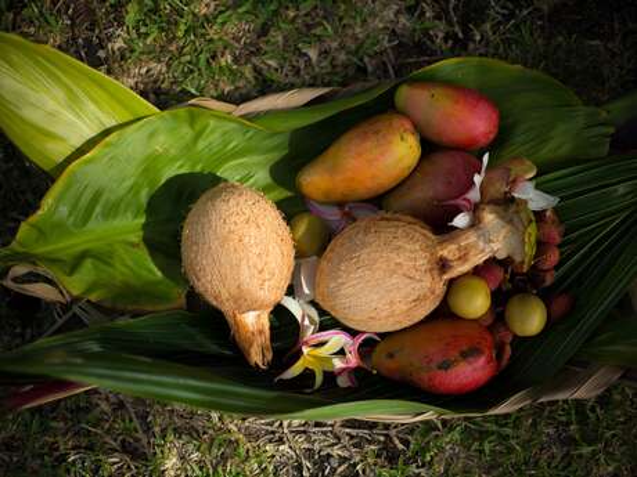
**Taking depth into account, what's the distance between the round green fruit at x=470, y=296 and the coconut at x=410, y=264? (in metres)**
0.072 m

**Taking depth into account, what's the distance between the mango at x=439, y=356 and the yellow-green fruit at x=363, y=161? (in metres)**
0.199 m

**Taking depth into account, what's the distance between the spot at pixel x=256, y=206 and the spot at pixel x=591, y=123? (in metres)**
0.353 m

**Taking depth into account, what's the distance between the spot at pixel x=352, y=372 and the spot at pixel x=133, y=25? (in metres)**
0.457 m

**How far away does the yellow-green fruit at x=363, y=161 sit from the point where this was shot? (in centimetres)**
103.9 cm

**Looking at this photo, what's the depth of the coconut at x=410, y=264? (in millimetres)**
1007 mm

